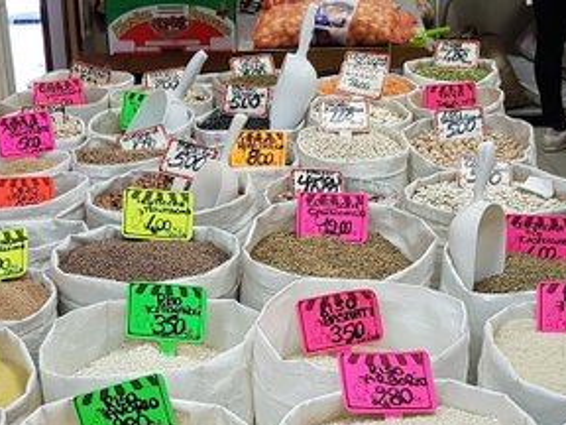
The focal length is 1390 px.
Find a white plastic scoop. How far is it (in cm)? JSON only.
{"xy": [478, 227], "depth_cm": 164.8}
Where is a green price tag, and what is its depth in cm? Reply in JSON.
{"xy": [126, 416], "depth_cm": 139.2}
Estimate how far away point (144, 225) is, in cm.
184.6
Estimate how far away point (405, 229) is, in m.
1.86
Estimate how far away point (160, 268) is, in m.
1.72
